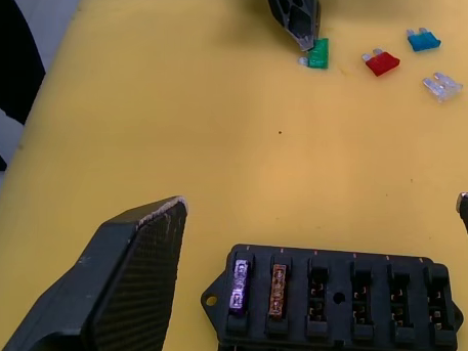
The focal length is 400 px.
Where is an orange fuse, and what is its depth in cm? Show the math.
Position in the image: (279, 288)
Endpoints: (275, 318), (280, 264)
Span in the image = √((280 - 275)² + (318 - 264)²) = 54 px
Actual span ≈ 2.0 cm
Distance from the camera = focal length · actual span / span in the image = 400 · 2.0 / 54 = 14.8 cm
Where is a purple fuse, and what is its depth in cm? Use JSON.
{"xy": [239, 288], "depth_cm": 14.7}
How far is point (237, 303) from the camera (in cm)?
14.4
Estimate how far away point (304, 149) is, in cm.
21.4
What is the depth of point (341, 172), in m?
0.208
